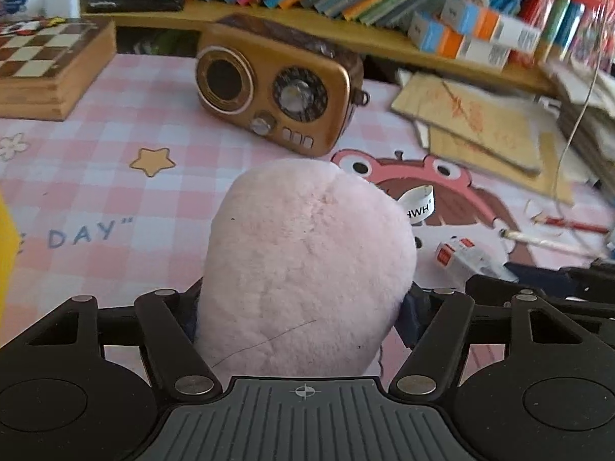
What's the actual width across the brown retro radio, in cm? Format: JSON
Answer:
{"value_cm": 9.1}
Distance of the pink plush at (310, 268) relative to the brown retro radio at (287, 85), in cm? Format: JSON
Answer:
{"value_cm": 20.1}
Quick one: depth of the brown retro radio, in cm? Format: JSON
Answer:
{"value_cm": 28.1}
